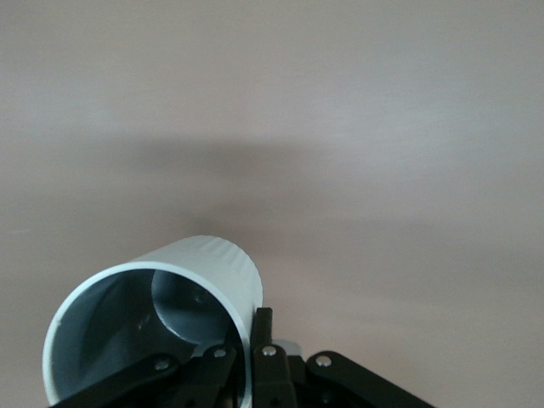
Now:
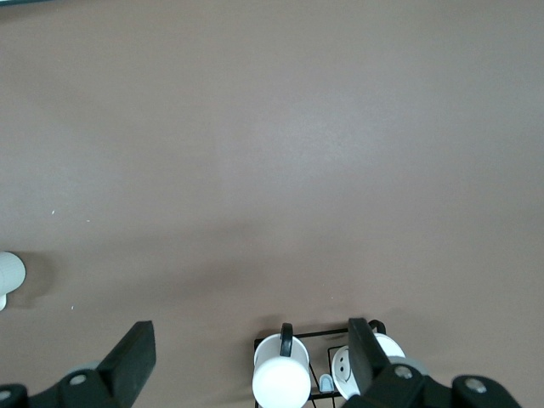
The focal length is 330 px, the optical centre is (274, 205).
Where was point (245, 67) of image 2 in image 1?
[330, 25]
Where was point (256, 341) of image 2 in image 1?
out of view
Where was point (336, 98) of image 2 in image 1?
[491, 124]
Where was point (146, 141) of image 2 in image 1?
[124, 126]
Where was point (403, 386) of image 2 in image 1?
on the gripper
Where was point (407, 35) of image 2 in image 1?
out of view
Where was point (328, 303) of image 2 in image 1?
out of view
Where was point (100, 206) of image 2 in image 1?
[36, 216]
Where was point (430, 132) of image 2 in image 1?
out of view
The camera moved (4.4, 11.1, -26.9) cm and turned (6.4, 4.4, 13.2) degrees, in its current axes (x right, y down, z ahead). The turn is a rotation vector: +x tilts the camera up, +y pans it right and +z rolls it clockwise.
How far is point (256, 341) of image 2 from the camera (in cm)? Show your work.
Same point in image 1: out of view, so can't triangulate
Depth by eye ≈ 62.1 cm
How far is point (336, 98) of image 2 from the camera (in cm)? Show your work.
Same point in image 1: (491, 124)
Lens distortion: small
With the camera's turn undone = (491, 124) rotated by (-6.4, -4.4, -13.2) degrees = (433, 124)
Shift in x = 433 - 336 = 97 px
Pixels from centre = 433 - 274 = 159 px
Depth = (focal length * move right - pixels from centre * move ahead) / shift = (330 * 4.4 - 159 * (-26.9)) / 97 = (1452 - (-4277.1)) / 97 = 5729.1 / 97 = 59.1 cm
